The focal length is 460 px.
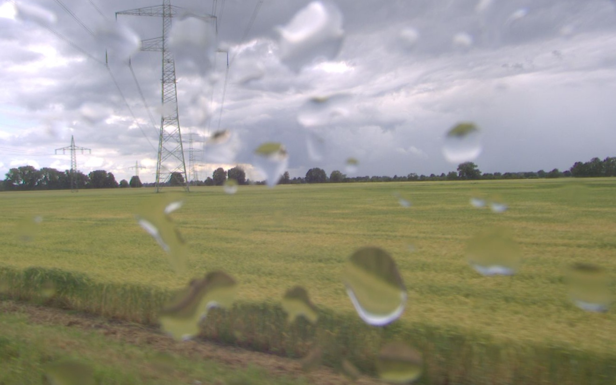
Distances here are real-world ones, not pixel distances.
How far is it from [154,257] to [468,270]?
8.04m

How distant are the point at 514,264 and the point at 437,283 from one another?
142 inches

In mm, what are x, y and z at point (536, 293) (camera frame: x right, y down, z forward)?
(4097, 1752, 8513)

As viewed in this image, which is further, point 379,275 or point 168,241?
point 168,241

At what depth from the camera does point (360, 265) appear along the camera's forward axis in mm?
11535

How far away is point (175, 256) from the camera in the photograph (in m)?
13.0

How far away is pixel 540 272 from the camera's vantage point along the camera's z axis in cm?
1069

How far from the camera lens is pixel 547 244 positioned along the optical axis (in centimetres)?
1622

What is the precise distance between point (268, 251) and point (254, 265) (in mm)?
3111

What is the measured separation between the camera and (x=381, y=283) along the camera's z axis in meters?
9.26

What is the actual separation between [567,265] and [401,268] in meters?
4.08

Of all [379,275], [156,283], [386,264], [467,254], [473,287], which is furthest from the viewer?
[467,254]

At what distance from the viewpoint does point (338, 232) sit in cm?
2048

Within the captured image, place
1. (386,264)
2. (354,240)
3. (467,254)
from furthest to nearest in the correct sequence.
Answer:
(354,240)
(467,254)
(386,264)

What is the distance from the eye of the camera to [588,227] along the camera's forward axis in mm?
22546

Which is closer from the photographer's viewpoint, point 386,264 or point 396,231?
point 386,264

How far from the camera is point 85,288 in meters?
8.63

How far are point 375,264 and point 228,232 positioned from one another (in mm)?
11103

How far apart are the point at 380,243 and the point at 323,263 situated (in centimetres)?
528

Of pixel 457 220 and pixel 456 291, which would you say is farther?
pixel 457 220

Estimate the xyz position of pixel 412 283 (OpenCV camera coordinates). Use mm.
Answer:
(2060, 1740, 9245)

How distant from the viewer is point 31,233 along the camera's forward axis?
2074cm

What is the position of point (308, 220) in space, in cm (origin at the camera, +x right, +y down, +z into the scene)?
(-2, 170, 2881)
